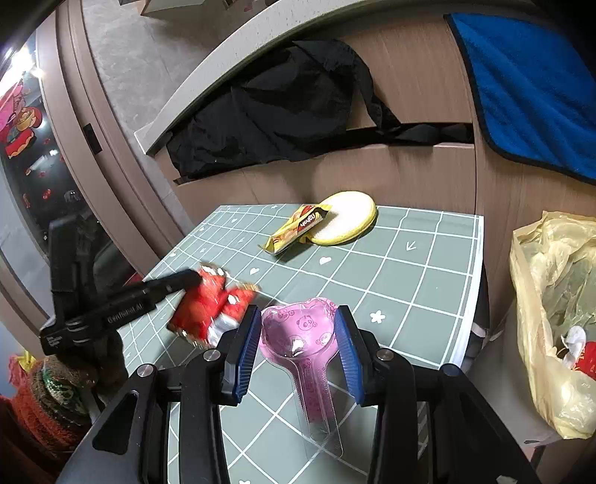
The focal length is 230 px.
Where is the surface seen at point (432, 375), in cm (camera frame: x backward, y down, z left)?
(-6.5, 5.0, -5.1)

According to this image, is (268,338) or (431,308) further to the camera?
(431,308)

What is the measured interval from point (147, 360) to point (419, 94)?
496 mm

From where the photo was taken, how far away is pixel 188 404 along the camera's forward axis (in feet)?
0.161

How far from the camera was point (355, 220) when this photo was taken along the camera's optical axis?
0.296 meters

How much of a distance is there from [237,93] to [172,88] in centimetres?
70.4

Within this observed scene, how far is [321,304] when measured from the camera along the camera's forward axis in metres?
0.130

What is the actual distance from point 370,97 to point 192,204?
2.418ft

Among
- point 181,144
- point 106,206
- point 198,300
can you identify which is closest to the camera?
point 198,300

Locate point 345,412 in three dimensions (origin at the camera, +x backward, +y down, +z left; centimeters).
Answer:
(-13.5, 12.8, -3.6)

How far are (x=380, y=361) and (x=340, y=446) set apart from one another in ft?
0.357

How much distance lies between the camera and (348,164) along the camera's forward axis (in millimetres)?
320

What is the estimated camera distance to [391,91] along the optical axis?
209mm

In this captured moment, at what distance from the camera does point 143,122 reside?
65.2 centimetres

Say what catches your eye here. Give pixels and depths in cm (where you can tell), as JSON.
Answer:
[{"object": "pink plastic tray", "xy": [298, 331], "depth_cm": 12.3}, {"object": "yellow trash bag", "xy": [551, 297]}]

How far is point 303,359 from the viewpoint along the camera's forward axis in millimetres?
113

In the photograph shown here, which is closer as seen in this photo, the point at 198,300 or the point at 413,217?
the point at 198,300

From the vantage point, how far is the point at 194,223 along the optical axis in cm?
88.7
